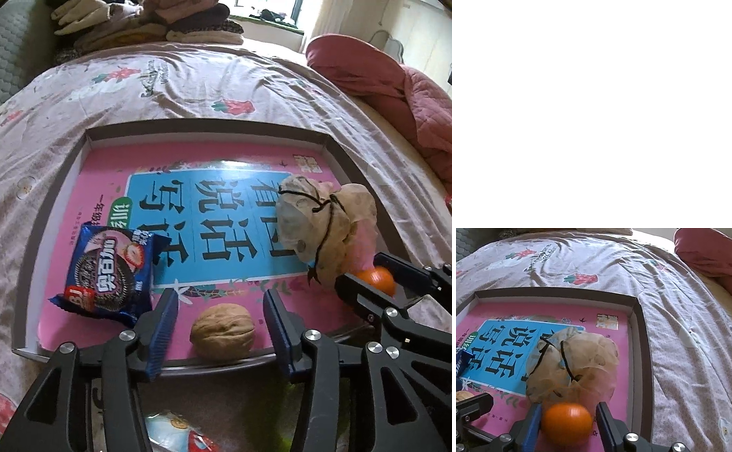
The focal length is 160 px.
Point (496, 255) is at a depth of 48.6 centimeters.
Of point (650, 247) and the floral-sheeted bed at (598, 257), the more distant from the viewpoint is point (650, 247).
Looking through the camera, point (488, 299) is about 25.9 centimeters away.
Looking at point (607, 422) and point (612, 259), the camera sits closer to point (607, 422).
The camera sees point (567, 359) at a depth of 12.6 centimeters.
